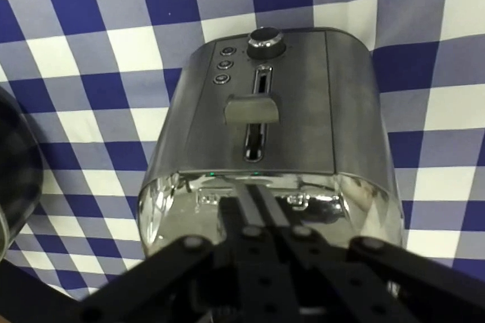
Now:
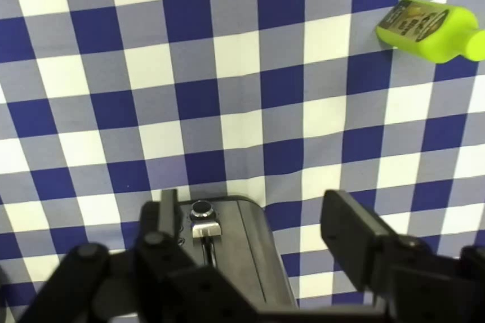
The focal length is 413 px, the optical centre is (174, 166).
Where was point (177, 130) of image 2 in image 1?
out of view
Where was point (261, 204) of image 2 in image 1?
[368, 45]
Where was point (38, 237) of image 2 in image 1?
[69, 85]
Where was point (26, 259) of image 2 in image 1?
[59, 114]
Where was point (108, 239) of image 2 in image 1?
[149, 94]
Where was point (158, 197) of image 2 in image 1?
[211, 34]
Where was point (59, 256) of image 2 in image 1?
[95, 112]
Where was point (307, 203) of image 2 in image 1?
[446, 46]
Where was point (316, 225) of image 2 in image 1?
[457, 87]
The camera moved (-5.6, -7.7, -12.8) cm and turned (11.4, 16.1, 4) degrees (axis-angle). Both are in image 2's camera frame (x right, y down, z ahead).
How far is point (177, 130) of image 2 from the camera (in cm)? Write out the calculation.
In image 1: out of view, so can't triangulate
Depth by eye ≈ 44.7 cm
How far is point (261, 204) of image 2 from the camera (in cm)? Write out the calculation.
In image 1: (368, 45)
Lens distortion: small
Without the rotation = (368, 45) rotated by (-11.4, -16.1, -4) degrees = (230, 129)
Shift in y = 129 - 204 = -75 px
Pixels from centre = 129 - 166 = -37 px
Depth = (focal length · move down - pixels from centre · move ahead) / shift = (413 · (-7.7) - (-37) · (-12.8)) / (-75) = (-3180.1 - 473.6) / (-75) = -3653.7 / (-75) = 48.7 cm
